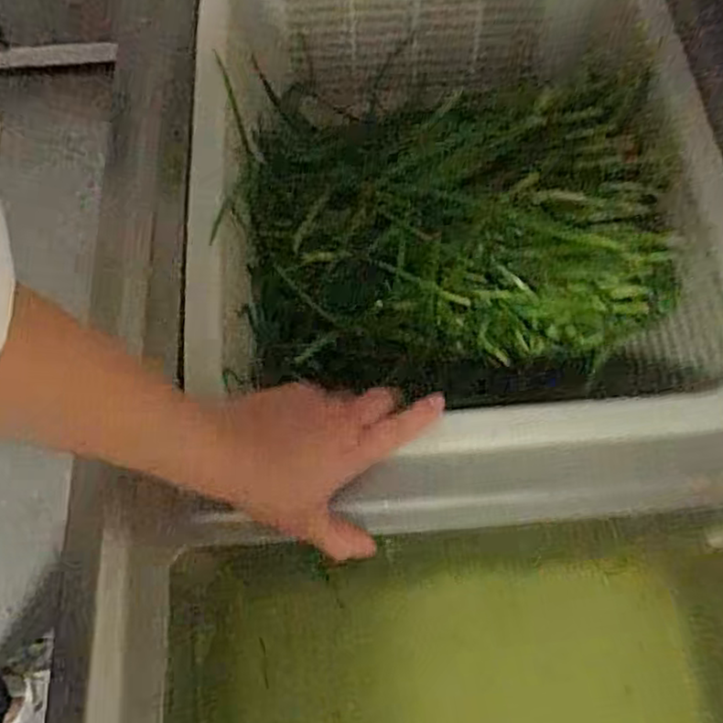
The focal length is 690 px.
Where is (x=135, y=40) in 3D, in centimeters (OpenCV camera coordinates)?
(-24.5, -34.8, 74.7)

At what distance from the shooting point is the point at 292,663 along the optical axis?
0.60 meters

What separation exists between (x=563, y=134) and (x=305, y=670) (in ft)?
1.85

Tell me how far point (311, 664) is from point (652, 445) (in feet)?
1.13

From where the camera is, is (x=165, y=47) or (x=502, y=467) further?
(x=165, y=47)

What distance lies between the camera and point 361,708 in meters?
0.59

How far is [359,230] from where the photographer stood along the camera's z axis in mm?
713

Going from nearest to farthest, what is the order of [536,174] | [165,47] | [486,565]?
[486,565], [536,174], [165,47]

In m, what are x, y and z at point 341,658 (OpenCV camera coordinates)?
(-0.017, 0.259, 0.600)

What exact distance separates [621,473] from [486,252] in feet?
0.92

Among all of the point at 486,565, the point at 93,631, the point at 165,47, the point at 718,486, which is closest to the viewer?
the point at 718,486

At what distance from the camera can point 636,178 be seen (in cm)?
66.4

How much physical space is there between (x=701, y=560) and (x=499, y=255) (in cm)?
32.4

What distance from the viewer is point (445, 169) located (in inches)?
27.90

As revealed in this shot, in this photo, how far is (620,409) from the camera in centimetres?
49.0

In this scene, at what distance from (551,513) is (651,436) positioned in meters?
0.09

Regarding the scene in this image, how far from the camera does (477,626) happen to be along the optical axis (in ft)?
1.95

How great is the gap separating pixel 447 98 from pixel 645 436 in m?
0.45

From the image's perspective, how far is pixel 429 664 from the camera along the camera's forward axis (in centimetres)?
59.1

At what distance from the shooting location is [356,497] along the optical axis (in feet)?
1.57

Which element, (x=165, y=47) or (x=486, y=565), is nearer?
(x=486, y=565)

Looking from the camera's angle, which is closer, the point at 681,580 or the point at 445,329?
the point at 681,580

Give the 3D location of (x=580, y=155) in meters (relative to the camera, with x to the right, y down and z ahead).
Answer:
(0.214, -0.202, 0.672)
